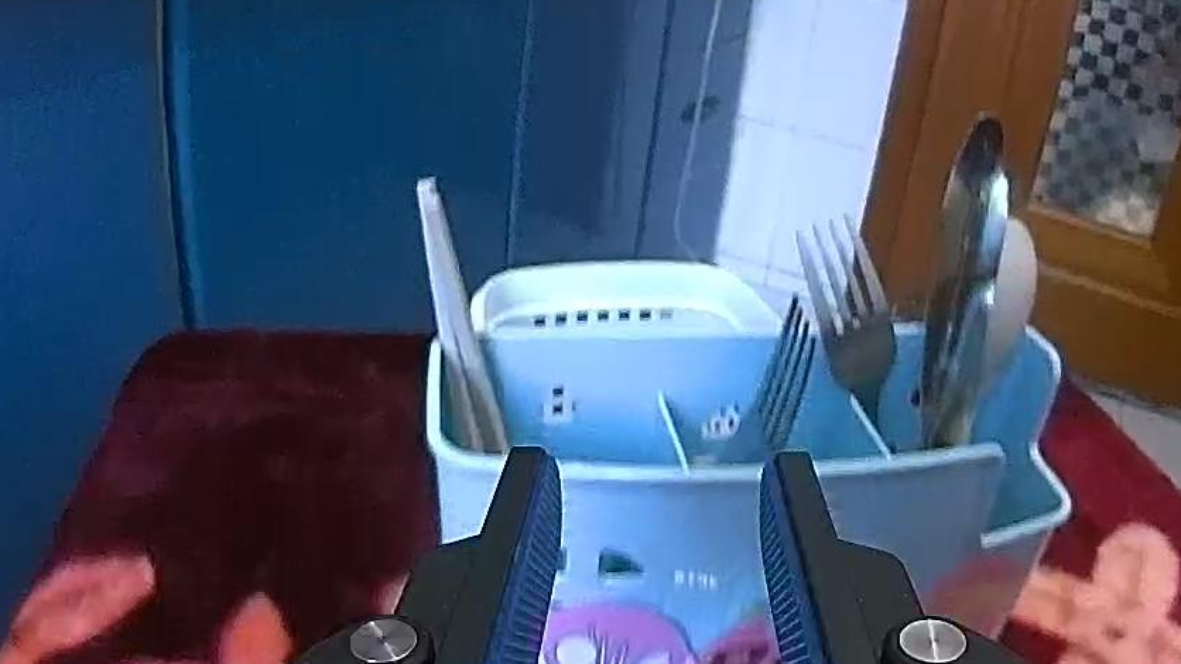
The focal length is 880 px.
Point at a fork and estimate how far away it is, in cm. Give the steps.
Location: (838, 266)
Edge pixels: (829, 225), (878, 405)
Size in the image = sqrt((878 - 829)^2 + (405 - 225)^2) = 187 px
Physical size: about 6.0 cm
Distance = focal length * physical size / size in the image = 880 * 6.0 / 187 = 28.2 cm
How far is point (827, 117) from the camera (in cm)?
164.7
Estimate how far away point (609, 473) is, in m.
0.192
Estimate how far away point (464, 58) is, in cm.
86.4
